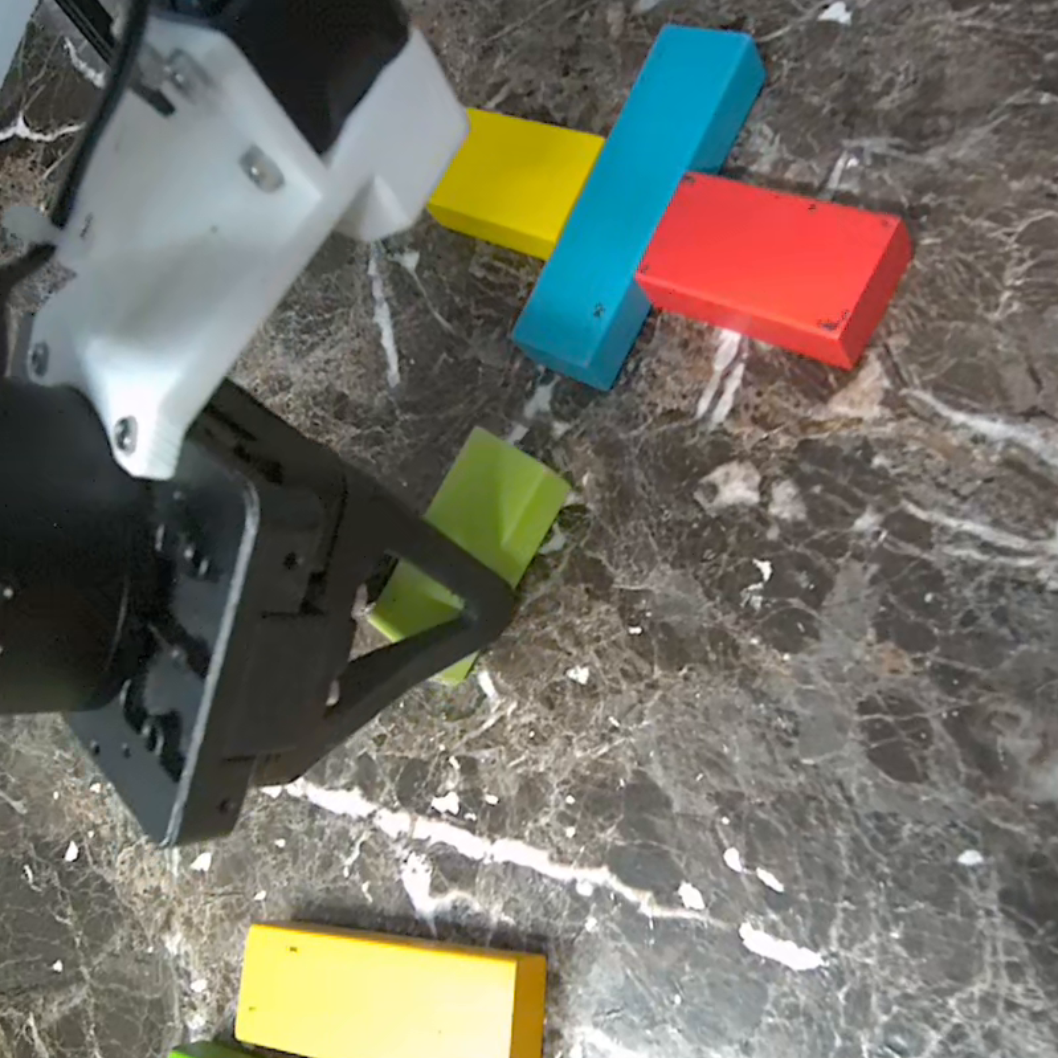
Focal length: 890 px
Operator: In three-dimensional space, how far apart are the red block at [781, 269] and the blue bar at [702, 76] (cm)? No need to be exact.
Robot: 6 cm
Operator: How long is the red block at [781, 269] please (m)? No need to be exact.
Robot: 0.06 m
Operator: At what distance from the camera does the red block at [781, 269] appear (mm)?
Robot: 211 mm
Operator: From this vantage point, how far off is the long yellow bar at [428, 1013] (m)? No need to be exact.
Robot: 0.22 m
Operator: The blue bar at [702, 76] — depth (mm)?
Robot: 233 mm
